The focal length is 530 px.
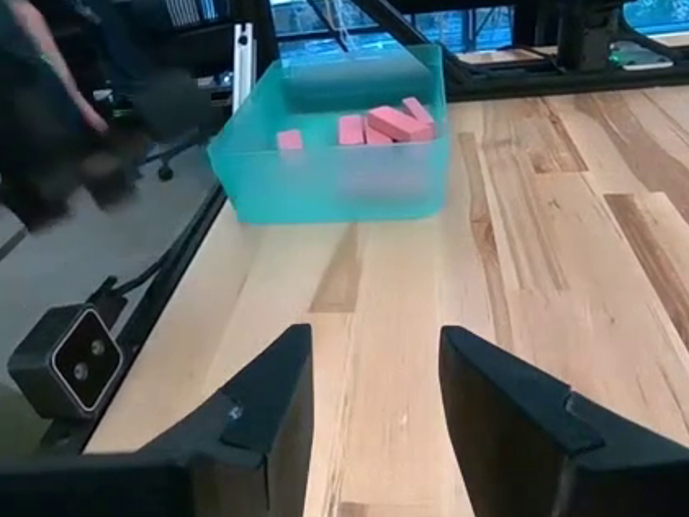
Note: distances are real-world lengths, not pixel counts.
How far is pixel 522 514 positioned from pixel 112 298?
298mm

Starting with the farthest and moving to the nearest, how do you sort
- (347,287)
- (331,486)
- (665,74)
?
(665,74) → (347,287) → (331,486)

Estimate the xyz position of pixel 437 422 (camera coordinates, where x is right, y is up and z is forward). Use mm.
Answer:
(46, -81, 264)

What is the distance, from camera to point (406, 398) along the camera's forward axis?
27.8 cm

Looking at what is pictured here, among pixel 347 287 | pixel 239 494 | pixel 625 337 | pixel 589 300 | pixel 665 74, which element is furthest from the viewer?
pixel 665 74

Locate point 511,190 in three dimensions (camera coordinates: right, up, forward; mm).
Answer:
(137, 56, 436)

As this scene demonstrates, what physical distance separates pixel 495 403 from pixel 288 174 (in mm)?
342

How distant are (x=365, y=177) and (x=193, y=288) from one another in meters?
0.149

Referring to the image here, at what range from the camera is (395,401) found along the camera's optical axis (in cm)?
27.7

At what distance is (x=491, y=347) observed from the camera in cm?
9.5

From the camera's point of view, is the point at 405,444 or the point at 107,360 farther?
the point at 107,360

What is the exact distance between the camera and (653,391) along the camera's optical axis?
263mm

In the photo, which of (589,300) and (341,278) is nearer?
(589,300)

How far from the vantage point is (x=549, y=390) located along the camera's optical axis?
0.077 m

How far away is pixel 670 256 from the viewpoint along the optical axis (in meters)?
0.344

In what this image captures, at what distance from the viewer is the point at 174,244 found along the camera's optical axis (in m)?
0.427

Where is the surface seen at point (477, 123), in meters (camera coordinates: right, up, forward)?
(0.138, 0.140, 0.552)

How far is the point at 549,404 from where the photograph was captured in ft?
0.236

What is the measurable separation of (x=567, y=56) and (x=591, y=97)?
0.056 m

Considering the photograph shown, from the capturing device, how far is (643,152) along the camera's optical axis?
1.507 feet

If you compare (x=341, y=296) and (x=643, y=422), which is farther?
(x=341, y=296)

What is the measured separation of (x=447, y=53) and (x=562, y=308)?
37.8 cm

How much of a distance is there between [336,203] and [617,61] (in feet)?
1.298
